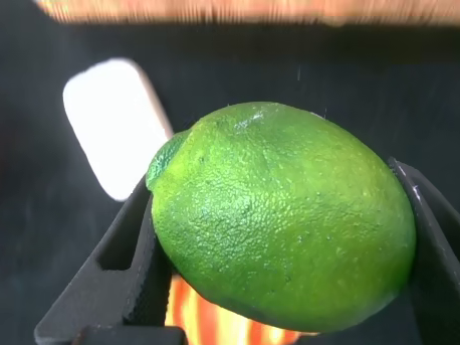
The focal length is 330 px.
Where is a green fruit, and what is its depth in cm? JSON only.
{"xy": [284, 224], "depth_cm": 7.9}
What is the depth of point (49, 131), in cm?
25.0
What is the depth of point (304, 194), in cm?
8.0
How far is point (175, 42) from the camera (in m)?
0.229
